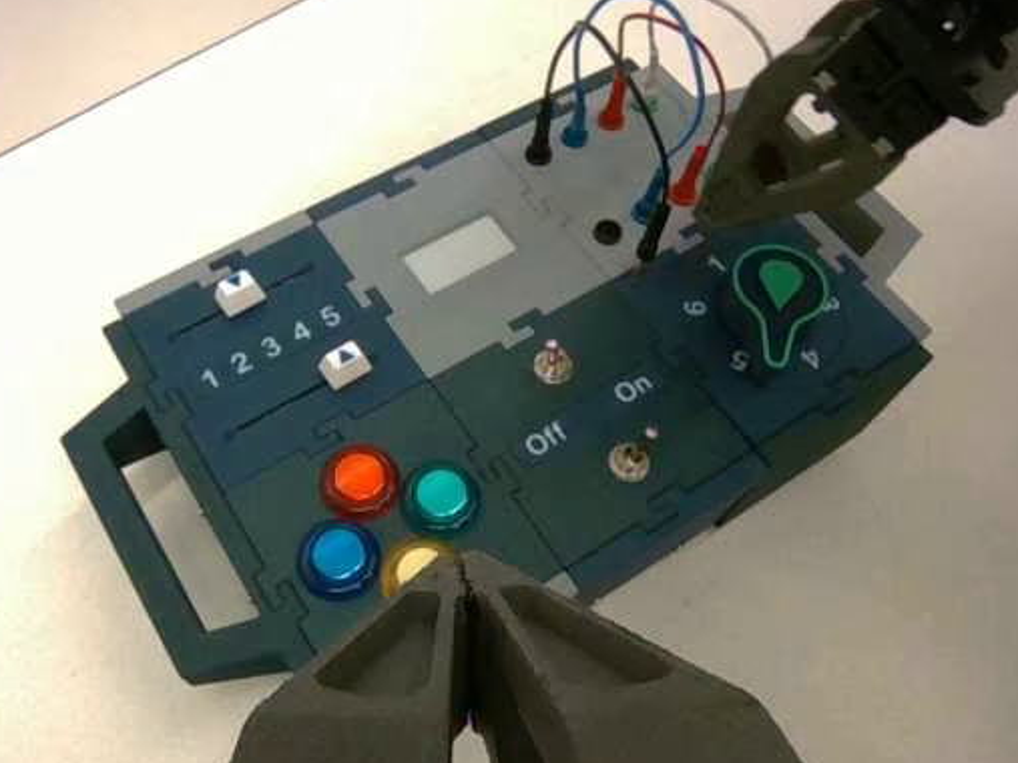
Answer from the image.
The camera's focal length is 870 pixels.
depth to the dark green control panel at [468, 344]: 15.1in
